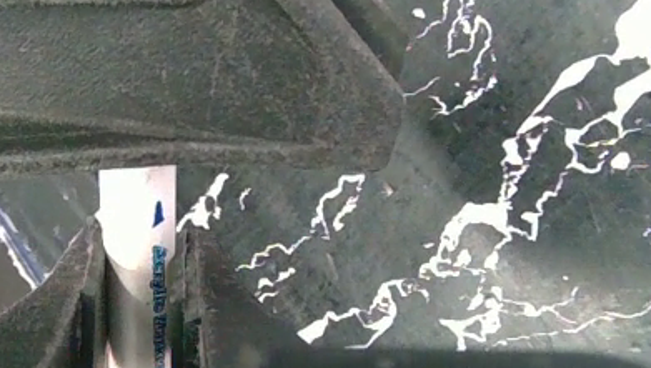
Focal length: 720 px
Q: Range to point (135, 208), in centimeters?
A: ~12.5 cm.
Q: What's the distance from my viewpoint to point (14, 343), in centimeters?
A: ~8.0 cm.
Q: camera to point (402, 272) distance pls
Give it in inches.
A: ~9.9 in.
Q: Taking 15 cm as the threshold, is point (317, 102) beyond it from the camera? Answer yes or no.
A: No.
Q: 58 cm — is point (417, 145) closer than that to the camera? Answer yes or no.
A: Yes.
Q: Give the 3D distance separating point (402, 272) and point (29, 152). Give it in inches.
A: ~7.0 in.
